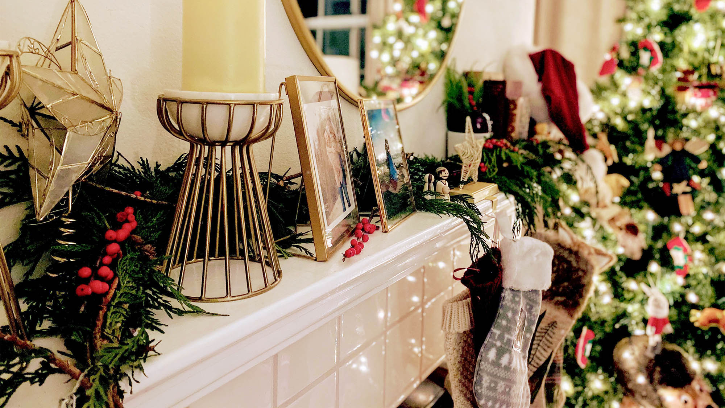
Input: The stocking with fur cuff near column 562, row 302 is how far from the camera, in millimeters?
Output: 1150
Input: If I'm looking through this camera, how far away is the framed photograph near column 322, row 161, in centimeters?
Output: 68.1
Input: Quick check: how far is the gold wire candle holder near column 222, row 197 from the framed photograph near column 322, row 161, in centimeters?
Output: 13.0
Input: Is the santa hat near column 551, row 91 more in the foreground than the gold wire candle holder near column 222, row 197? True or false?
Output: false
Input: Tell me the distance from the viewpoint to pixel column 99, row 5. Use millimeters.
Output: 622
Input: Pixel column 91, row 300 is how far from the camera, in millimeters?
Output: 504
